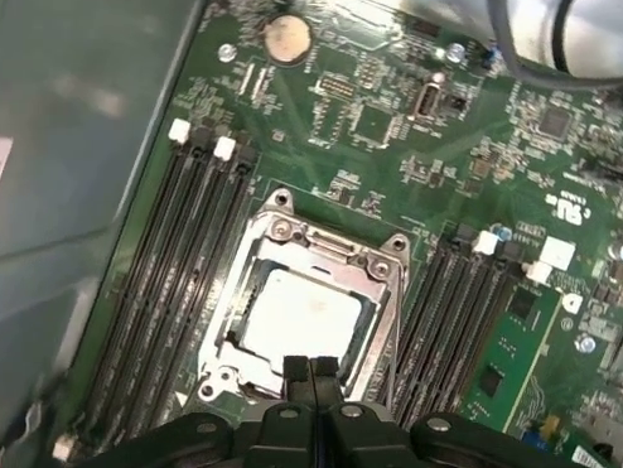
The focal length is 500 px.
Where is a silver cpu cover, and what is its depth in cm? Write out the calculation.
Position in the image: (312, 293)
Opposite edges: (224, 287), (385, 346)
Size in pixels = √((385 − 224)² + (346 − 287)²) = 171 px
Actual size ≈ 7.6 cm
Depth = focal length × actual size ÷ size in pixels = 500 × 7.6 ÷ 171 = 22.2 cm
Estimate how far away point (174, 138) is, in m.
0.209
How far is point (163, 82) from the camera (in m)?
0.217
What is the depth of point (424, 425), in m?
0.107
